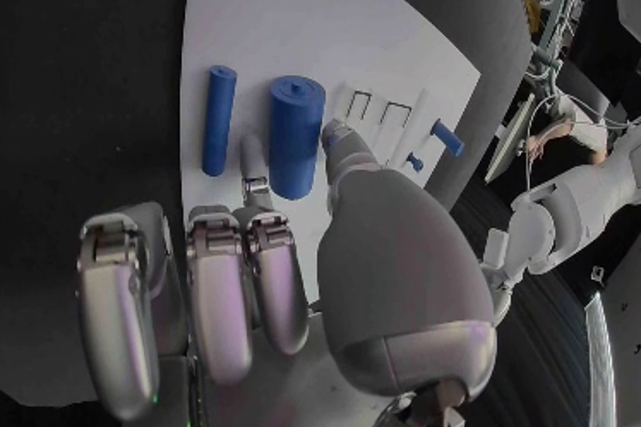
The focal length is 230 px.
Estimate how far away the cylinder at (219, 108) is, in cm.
11.2
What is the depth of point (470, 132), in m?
0.422
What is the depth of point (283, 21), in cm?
11.9
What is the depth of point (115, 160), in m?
0.104
